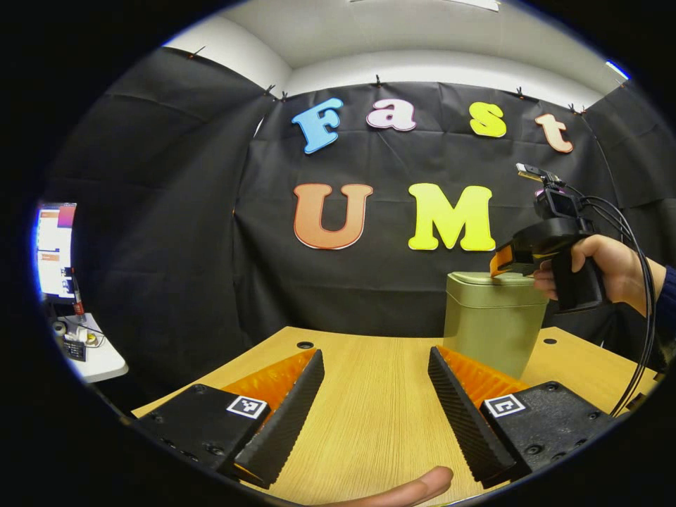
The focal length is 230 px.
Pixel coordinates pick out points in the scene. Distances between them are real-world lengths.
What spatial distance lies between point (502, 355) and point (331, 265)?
0.616 m

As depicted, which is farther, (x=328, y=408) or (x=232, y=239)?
(x=232, y=239)

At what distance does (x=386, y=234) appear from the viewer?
773 mm

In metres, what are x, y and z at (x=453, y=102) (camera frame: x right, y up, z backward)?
(0.493, 0.829, -0.731)

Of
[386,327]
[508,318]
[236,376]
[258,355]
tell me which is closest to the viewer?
[508,318]

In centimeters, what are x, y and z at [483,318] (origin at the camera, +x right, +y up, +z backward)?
(23.3, -12.2, -29.7)

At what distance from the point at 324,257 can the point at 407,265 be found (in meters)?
0.291

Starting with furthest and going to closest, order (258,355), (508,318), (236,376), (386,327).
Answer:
(386,327) → (258,355) → (236,376) → (508,318)

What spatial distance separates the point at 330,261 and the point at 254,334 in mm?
474

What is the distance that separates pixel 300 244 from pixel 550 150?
4.082ft

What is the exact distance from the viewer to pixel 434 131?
77.1 cm

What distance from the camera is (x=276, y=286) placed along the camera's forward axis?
32.28 inches

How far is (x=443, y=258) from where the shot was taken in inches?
28.87

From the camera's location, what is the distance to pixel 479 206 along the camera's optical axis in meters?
0.717

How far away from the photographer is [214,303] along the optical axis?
2.433 feet

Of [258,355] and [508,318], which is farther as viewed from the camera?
[258,355]

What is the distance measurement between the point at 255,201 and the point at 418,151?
69.2 centimetres

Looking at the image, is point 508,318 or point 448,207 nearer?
point 508,318

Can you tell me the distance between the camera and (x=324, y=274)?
2.593 ft

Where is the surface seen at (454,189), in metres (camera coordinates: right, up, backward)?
(0.434, 0.283, -0.744)

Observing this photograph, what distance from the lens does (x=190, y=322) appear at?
638 millimetres

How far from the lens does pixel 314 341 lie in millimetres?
651

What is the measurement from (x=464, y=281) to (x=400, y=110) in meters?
0.923
